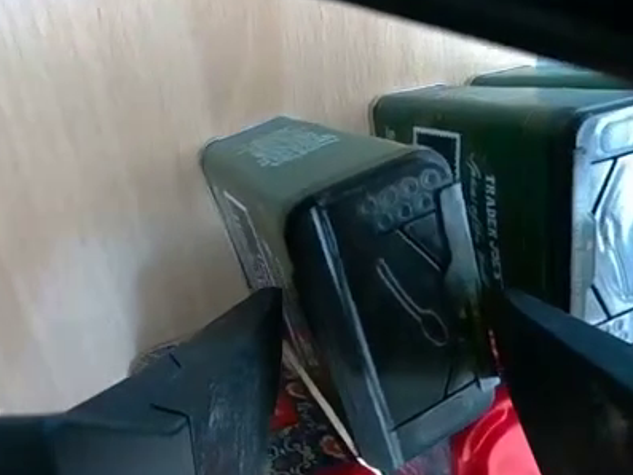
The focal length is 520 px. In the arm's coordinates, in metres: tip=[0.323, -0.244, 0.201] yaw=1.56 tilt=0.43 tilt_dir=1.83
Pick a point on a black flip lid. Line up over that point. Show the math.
Black flip lid: at (373, 306)
Where the gripper would land: (393, 308)
Error right in the image ≈ -0.011 m
Error up in the image ≈ 0.007 m
Image right, in the arm's axes = (cos(yaw), sin(yaw)) = (cos(1.56), sin(1.56)) = (0.011, 1.000)
Image up, in the arm's axes = (-sin(yaw), cos(yaw)) = (-1.000, 0.011)
Move = error right × image right + error up × image up = -0.011 × (0.011, 1.000) + 0.007 × (-1.000, 0.011) = (-0.007, -0.011) m
Goal = tip + move = (0.323, -0.244) + (-0.007, -0.011) = (0.316, -0.255) m
Distance to move = √((-0.007)² + (-0.011)²) = 0.013 m
Lined up already (within 0.02 m)? 0.013 < 0.02, so yes
